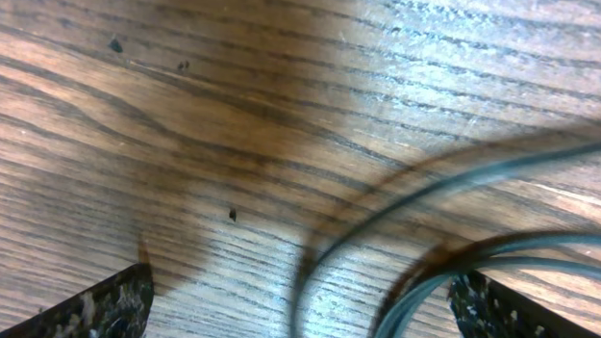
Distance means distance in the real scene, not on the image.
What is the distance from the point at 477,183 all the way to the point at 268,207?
57 mm

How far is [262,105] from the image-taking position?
0.079 m

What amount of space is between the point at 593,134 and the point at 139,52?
0.115m

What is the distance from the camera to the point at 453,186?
84 mm

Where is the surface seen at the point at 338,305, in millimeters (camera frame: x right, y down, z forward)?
(12, 43, 98)

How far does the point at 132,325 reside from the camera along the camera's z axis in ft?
0.284

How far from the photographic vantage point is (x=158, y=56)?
0.075 m

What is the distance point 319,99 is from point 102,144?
59 mm

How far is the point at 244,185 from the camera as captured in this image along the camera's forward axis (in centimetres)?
8.6

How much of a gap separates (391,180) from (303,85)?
34 mm

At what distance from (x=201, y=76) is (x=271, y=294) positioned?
6.7 centimetres

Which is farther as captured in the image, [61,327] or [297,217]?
[297,217]

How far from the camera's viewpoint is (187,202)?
88 mm

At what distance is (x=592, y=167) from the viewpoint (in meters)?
0.081

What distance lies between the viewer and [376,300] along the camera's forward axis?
9.7cm

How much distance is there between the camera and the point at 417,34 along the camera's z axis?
0.236 ft

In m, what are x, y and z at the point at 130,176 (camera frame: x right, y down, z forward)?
(-0.047, 0.002, 0.086)

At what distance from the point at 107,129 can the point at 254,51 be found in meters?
0.044

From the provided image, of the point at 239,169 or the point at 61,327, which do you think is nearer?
the point at 61,327

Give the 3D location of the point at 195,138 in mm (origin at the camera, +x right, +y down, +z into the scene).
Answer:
(-27, -8, 82)

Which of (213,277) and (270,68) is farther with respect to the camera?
(213,277)
